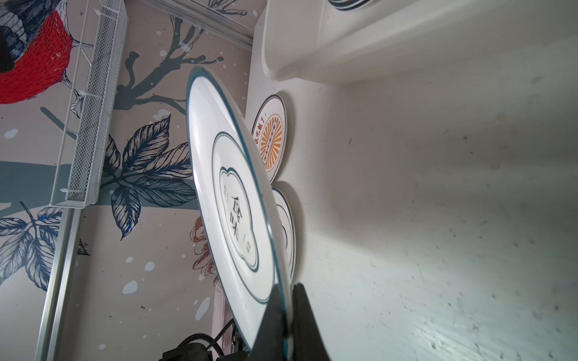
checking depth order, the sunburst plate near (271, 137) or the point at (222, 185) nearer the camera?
The point at (222, 185)
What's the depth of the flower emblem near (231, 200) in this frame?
0.157 m
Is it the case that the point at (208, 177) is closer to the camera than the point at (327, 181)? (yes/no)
Yes
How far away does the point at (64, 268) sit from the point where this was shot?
0.449 m
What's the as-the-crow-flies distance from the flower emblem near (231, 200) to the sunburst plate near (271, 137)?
0.272 m
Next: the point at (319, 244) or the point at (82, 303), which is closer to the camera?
The point at (319, 244)
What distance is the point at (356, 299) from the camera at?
0.201 m
